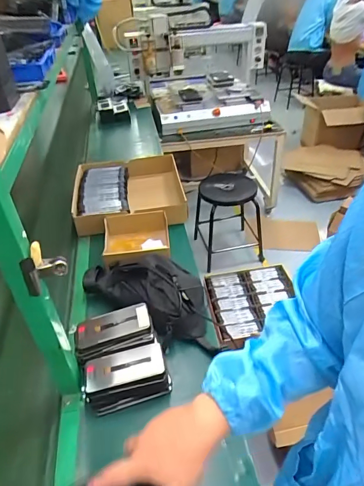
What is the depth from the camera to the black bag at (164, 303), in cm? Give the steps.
Edge pixels: (96, 265), (217, 354)
True size across the line of sight ≈ 36.3 cm
Apparent size = sqrt((217 - 96)^2 + (354 - 265)^2) = 150 px
Focal length ≈ 370 px
Distance = focal length * true size / apparent size = 370 * 36.3 / 150 = 89.5 cm
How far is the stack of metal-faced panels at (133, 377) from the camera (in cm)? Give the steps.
Edge pixels: (84, 392), (166, 366)
True size across the line of sight ≈ 17.3 cm
Apparent size = sqrt((166 - 84)^2 + (392 - 366)^2) = 86 px
Distance = focal length * true size / apparent size = 370 * 17.3 / 86 = 74.4 cm
